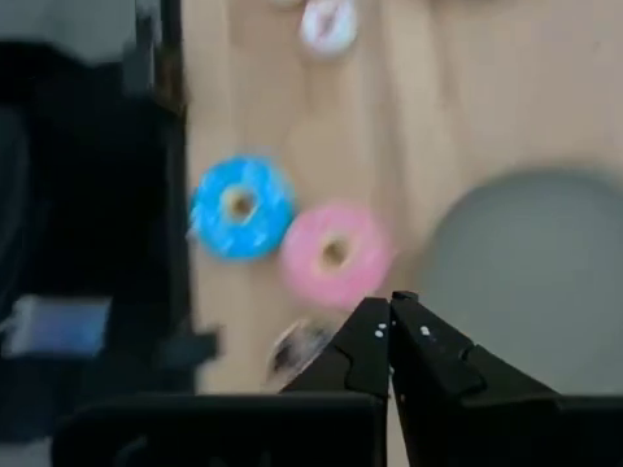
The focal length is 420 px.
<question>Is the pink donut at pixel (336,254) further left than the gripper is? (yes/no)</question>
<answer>Yes.</answer>
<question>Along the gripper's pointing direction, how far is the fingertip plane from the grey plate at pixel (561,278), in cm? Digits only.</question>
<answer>18.5</answer>
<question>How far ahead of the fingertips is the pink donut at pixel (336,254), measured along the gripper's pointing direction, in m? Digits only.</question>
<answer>0.201</answer>
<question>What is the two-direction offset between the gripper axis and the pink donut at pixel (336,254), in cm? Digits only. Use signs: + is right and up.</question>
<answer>(-1.7, -7.2)</answer>
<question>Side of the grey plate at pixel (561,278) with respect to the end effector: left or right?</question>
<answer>right</answer>
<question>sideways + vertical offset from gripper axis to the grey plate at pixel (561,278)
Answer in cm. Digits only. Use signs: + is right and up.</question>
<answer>(15.0, -8.3)</answer>
